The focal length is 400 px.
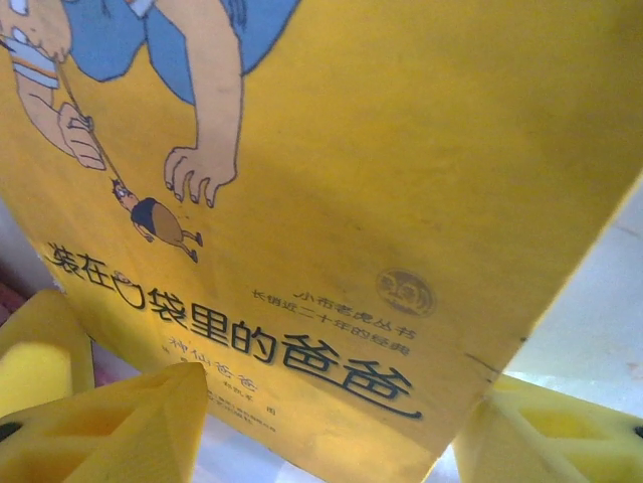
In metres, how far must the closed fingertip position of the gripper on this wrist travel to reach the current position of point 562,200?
0.07

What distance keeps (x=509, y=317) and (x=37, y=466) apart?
7.7cm

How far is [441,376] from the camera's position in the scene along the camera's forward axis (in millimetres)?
74

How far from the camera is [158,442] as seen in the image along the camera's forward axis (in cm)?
7.0

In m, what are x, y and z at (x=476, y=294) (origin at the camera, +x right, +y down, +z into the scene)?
(0.024, 0.008, 0.060)

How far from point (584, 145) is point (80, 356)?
151 millimetres

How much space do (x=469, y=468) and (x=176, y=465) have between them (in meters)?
0.06

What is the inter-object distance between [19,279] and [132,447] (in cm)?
17.8

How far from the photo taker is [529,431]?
0.06 metres

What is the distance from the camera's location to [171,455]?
0.247 ft

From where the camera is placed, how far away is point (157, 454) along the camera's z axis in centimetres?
6.9

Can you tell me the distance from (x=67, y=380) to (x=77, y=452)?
77mm

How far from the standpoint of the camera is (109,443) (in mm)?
59

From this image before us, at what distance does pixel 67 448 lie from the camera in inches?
2.35

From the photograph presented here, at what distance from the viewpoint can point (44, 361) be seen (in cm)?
11.8

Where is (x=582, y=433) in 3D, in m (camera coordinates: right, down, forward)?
(0.045, 0.033, 0.068)

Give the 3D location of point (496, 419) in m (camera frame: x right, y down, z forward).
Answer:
(0.031, 0.031, 0.069)

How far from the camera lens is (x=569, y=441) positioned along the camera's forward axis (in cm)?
6.1

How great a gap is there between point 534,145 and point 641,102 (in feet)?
0.03
